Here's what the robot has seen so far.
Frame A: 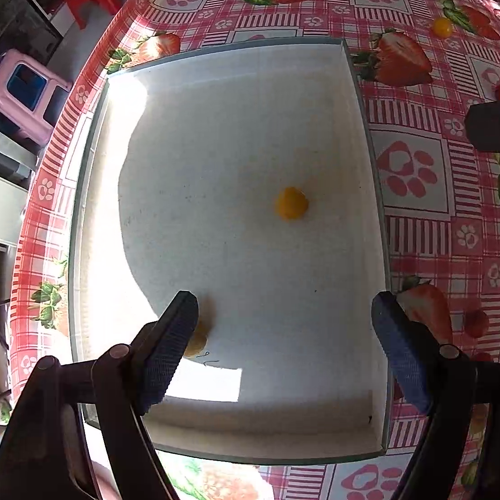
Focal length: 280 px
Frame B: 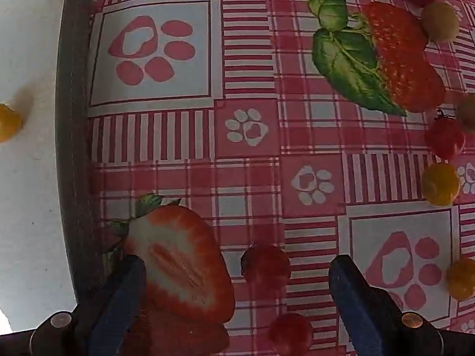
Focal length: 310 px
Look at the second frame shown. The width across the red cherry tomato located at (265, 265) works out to 1.9 centimetres.
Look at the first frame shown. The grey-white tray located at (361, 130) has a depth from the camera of 17.4 centimetres.
